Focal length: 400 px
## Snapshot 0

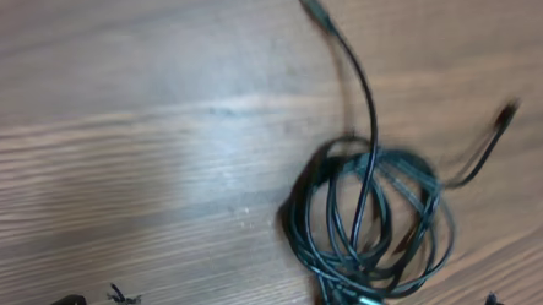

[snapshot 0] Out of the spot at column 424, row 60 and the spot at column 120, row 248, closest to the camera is the spot at column 120, row 248.
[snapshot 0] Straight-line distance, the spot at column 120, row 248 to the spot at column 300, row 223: thirteen centimetres.
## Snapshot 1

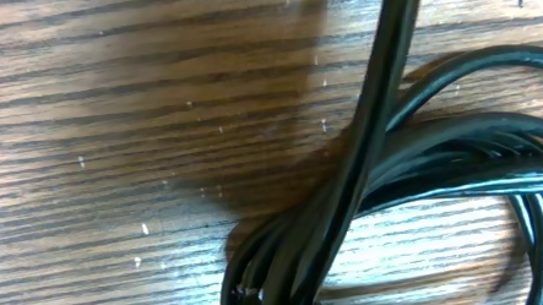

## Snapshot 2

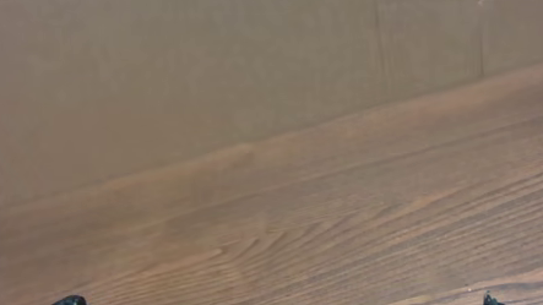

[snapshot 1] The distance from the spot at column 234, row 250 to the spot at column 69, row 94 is six centimetres.
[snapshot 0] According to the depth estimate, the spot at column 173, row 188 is twenty-eight centimetres from the camera.
